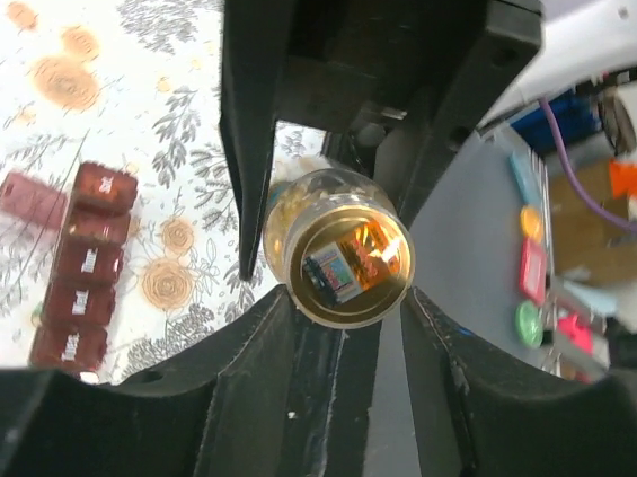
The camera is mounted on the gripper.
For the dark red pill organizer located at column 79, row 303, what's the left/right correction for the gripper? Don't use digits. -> Seventeen centimetres to the left.
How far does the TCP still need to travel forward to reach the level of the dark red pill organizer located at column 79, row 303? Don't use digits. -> Seven centimetres.
